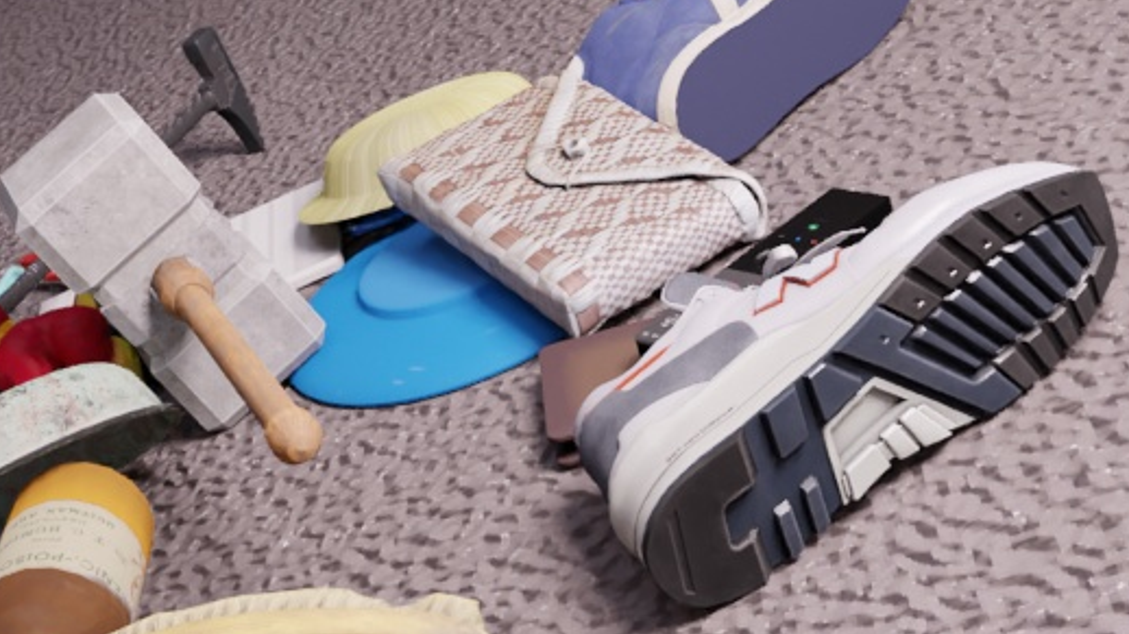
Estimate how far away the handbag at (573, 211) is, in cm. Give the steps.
Opposite edges: (382, 167), (765, 226)
True size parallel to the image plane: about 19.7 cm
Size in pixels = sqrt((765 - 382)^2 + (226 - 167)^2) = 388 px
Focal length: about 2000 px
Distance = focal length * true size / size in pixels = 2000 * 19.7 / 388 = 101.5 cm
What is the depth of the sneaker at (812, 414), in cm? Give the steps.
Opposite edges: (610, 524), (1093, 171)
True size parallel to the image plane: about 23.9 cm
Size in pixels = sqrt((1093 - 610)^2 + (524 - 171)^2) = 598 px
Distance = focal length * true size / size in pixels = 2000 * 23.9 / 598 = 79.9 cm
